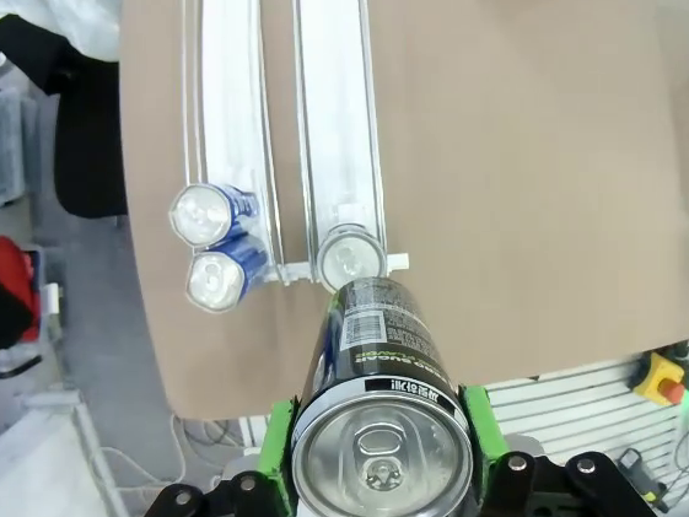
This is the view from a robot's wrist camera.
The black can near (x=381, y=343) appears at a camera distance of 145 mm.
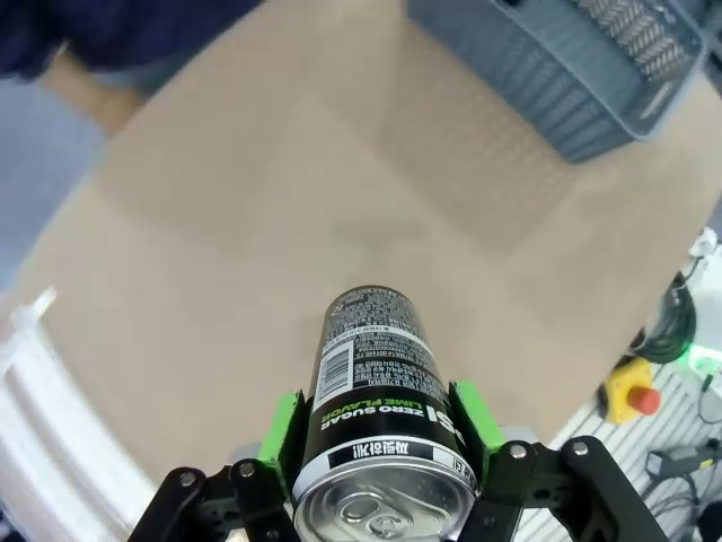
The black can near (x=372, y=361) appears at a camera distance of 131 mm.
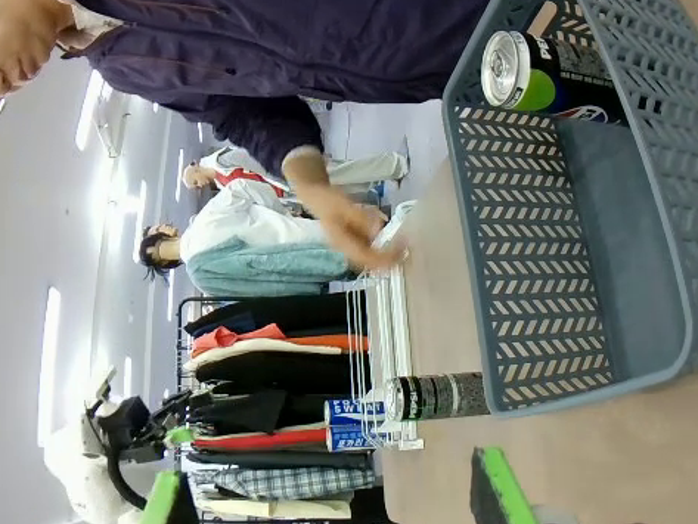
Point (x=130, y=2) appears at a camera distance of 542 mm.
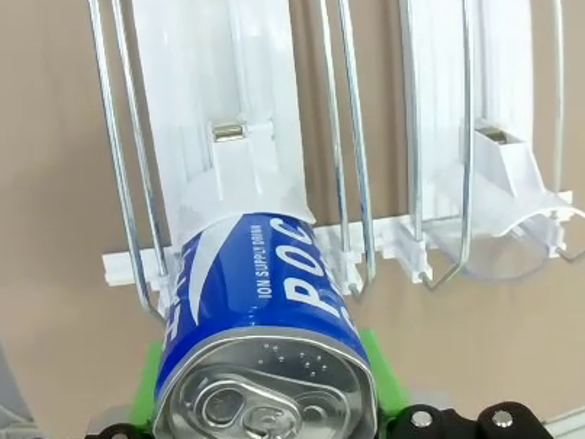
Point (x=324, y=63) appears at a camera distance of 218 mm.
